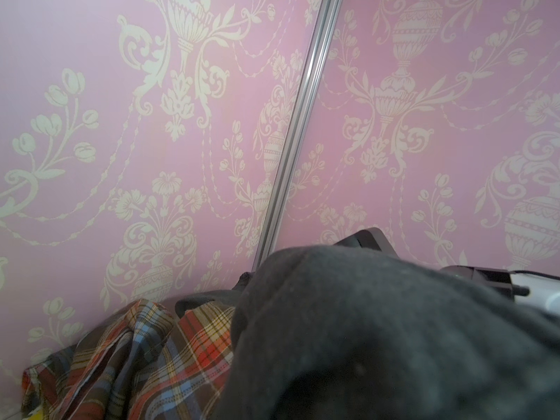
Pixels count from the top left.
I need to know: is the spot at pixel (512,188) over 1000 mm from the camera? No
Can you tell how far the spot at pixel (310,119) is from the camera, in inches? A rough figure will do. 24 in
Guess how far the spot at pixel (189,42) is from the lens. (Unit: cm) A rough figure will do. 34 cm
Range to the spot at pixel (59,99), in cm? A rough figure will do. 24 cm
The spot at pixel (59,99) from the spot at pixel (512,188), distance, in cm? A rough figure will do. 66 cm
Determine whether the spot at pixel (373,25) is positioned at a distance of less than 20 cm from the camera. No
